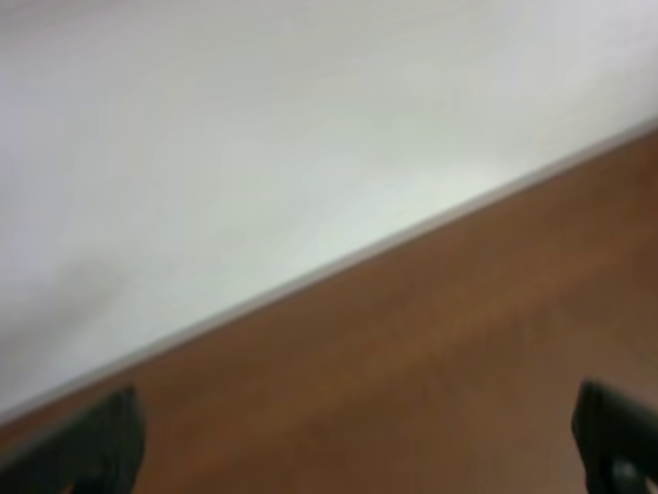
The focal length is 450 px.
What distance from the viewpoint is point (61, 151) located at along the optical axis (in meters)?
0.289

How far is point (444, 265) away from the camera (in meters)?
0.522

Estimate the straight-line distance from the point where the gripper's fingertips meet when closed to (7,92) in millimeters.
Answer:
266

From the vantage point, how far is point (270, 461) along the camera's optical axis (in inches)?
17.14

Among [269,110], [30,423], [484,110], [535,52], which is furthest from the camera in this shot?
[30,423]

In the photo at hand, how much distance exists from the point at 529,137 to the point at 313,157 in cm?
28.2

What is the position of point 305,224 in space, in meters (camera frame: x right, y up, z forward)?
(-0.023, 0.023, 0.452)

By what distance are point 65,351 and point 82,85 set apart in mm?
295

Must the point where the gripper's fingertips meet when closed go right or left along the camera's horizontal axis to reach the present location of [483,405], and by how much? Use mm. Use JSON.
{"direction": "right", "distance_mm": 149}

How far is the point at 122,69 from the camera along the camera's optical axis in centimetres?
26.6

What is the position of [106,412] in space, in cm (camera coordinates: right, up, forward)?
(-4.1, -3.1, 8.5)

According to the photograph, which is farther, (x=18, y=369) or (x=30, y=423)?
(x=30, y=423)

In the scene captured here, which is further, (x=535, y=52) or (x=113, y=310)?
(x=113, y=310)

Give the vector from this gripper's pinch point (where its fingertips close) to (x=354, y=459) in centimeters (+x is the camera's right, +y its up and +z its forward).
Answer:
(1.9, -17.0, 33.2)

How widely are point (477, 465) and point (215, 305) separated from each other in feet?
1.034

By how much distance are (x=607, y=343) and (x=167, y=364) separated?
0.476 meters

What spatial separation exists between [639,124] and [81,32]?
673 millimetres

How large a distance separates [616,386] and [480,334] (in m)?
0.142

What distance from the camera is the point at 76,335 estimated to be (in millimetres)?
439

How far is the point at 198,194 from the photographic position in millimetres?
361

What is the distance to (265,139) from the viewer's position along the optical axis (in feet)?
1.137

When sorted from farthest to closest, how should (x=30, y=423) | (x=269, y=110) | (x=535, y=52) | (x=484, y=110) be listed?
(x=30, y=423)
(x=484, y=110)
(x=535, y=52)
(x=269, y=110)

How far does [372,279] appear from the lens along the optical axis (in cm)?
52.4

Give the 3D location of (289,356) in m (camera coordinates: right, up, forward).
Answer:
(-0.042, -0.119, 0.489)

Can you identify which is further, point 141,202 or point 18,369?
point 18,369

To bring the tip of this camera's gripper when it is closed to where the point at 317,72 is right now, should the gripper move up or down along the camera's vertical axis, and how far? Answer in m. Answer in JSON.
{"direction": "up", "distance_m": 0.159}

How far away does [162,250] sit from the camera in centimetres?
39.5
